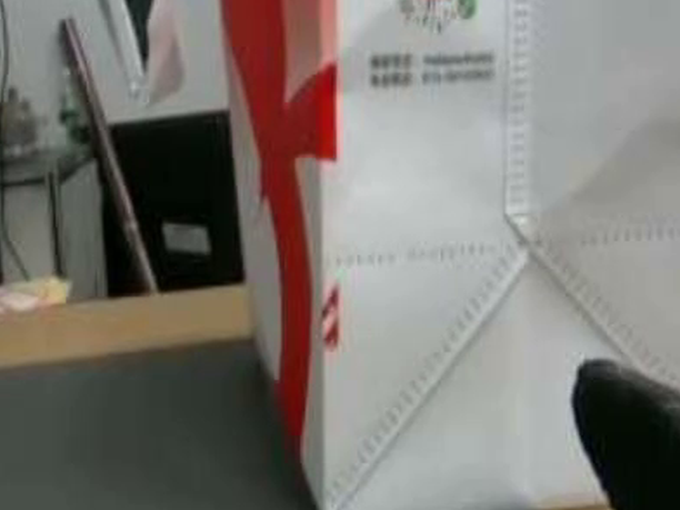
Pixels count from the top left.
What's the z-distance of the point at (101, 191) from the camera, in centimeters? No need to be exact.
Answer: Roughly 317 cm.
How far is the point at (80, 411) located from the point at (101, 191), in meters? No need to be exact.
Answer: Roughly 2.72 m.
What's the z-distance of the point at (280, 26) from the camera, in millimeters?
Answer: Roughly 402 mm.
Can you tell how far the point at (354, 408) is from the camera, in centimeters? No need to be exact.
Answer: Roughly 38 cm.
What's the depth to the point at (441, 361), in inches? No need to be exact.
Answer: Roughly 15 in.
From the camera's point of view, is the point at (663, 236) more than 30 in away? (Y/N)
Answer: N.
